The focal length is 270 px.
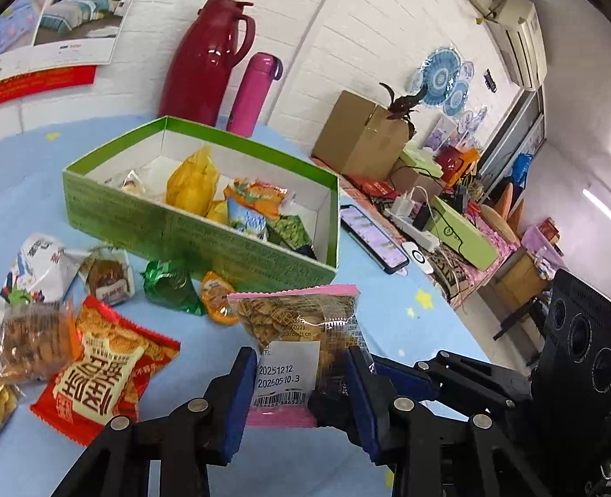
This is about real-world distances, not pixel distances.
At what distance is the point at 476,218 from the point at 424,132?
0.682 m

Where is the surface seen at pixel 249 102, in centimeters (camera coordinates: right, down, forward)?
(-11.3, -30.7, 49.5)

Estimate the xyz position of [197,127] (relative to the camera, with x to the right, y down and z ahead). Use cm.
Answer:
(-15.1, -17.7, 33.9)

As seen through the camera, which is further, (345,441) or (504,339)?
(504,339)

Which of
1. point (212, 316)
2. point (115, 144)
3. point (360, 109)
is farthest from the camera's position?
point (360, 109)

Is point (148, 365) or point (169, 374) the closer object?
point (148, 365)

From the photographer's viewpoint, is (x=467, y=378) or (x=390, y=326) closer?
(x=467, y=378)

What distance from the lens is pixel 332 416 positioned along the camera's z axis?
0.329 ft

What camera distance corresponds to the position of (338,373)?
4.33 inches

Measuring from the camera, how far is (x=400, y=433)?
6.1 cm

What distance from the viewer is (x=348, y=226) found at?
40.0 centimetres

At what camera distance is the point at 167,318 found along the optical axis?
0.626 feet

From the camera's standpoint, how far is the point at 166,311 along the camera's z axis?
0.639 ft

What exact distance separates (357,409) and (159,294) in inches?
6.50

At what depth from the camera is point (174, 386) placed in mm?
154

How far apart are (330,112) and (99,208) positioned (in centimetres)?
76.5

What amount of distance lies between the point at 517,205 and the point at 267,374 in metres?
3.377

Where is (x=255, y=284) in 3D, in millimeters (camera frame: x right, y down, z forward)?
(-42, 30, 224)

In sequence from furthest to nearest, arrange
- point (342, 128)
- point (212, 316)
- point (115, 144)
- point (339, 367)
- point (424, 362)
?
point (342, 128), point (115, 144), point (212, 316), point (424, 362), point (339, 367)

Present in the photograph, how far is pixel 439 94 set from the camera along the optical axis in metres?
0.946

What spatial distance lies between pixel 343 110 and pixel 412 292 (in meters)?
0.627

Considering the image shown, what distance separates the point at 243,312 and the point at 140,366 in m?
0.087

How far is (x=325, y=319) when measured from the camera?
0.394 feet
